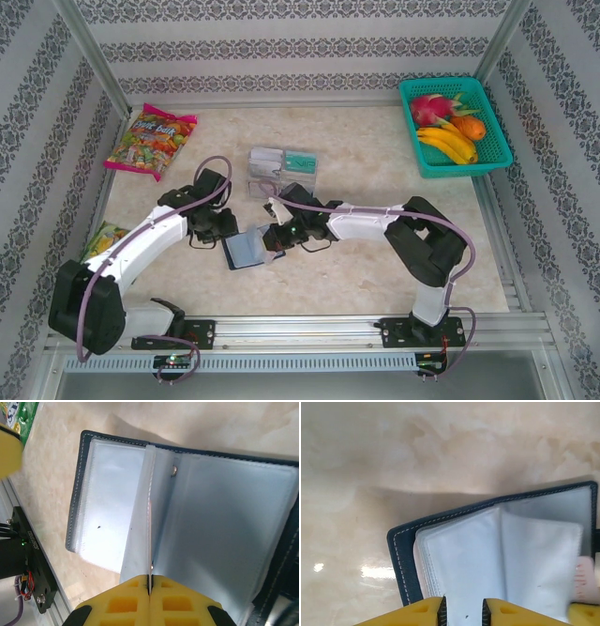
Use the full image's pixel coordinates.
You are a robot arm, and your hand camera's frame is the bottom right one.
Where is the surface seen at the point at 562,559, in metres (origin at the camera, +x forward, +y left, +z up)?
(0.140, -0.067, -0.027)

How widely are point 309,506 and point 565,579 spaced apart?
6.36 inches

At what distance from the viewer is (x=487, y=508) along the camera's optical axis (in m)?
0.158

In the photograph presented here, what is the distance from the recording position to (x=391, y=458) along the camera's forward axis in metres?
0.151

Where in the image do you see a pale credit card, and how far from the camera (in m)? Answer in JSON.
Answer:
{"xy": [585, 579], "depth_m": 0.138}

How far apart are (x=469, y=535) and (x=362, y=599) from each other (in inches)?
3.46

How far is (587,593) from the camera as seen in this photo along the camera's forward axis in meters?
0.140

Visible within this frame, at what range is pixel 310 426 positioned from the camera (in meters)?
0.140

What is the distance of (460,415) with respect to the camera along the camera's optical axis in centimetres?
15.3

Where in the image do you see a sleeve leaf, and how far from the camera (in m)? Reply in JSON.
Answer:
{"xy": [454, 581], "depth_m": 0.149}

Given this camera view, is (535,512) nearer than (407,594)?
No

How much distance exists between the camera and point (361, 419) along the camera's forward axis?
143 millimetres

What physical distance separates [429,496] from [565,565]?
0.095m

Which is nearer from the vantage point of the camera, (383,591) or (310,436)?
(310,436)

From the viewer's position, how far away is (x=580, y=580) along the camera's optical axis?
14.0cm

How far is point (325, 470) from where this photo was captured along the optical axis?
0.479 feet

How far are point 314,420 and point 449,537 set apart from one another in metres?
0.100

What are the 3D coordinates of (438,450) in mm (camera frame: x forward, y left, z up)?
(155, 7, 40)
